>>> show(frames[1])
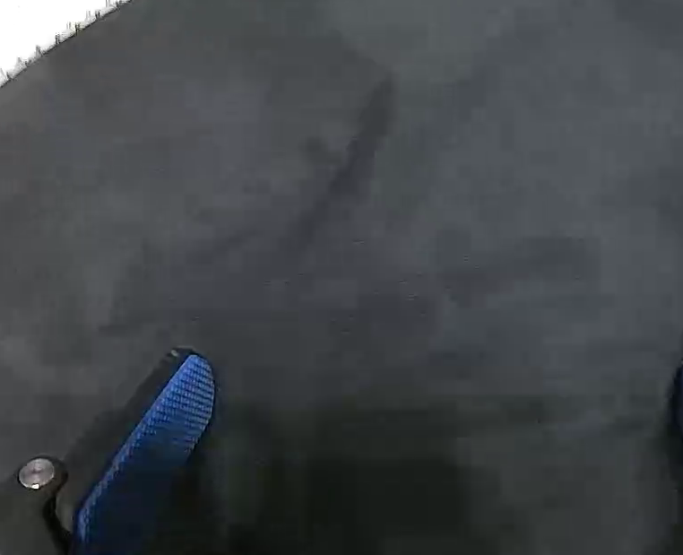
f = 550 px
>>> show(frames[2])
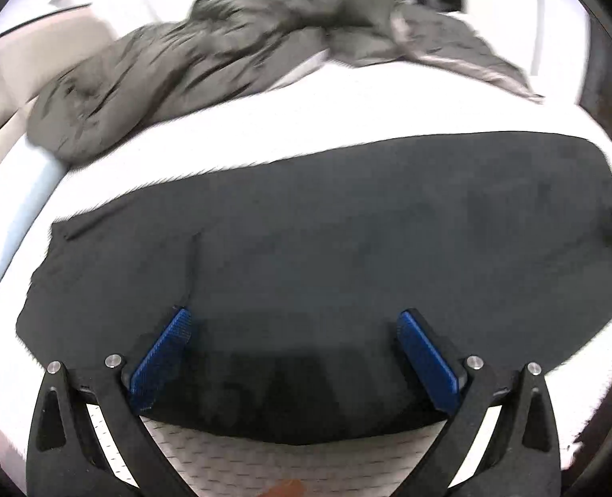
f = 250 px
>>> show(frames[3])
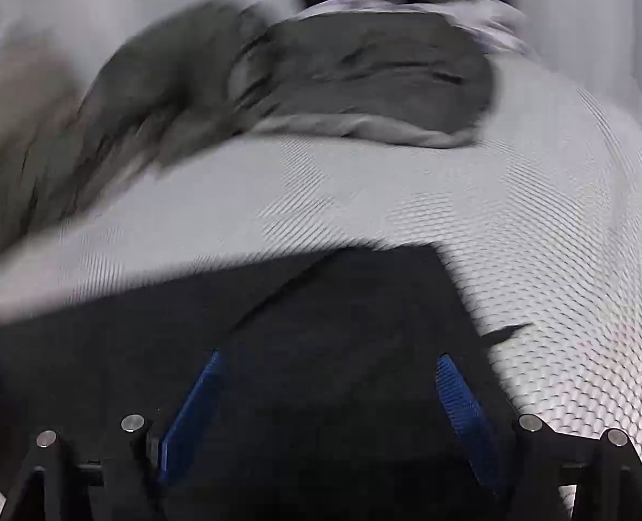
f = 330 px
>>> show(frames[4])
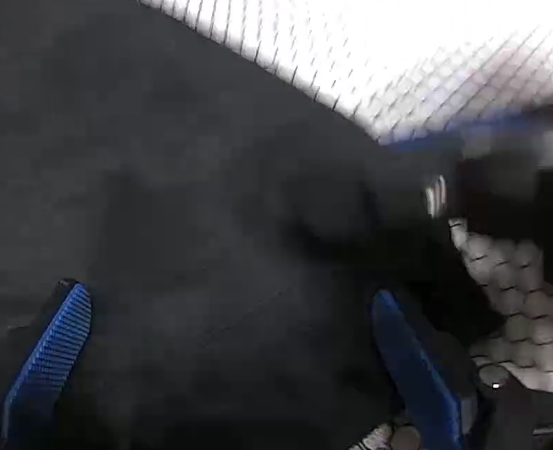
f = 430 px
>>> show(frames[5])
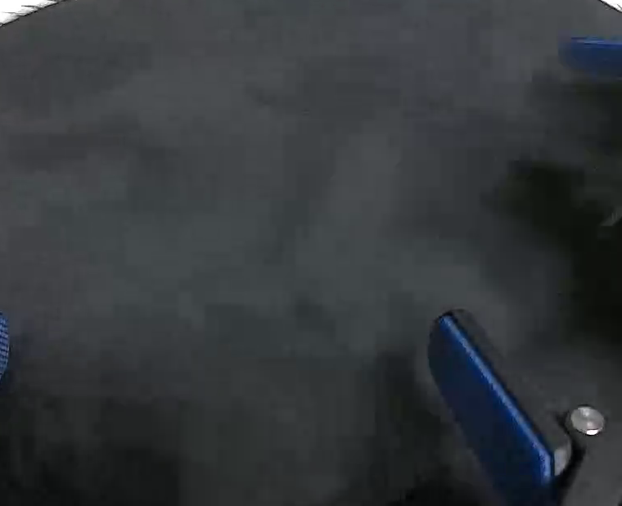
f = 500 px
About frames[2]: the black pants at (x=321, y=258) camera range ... 168 millimeters
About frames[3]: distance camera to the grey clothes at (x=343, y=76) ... 605 millimeters
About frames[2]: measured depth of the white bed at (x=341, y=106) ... 342 millimeters
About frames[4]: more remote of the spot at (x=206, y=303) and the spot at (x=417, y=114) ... the spot at (x=417, y=114)
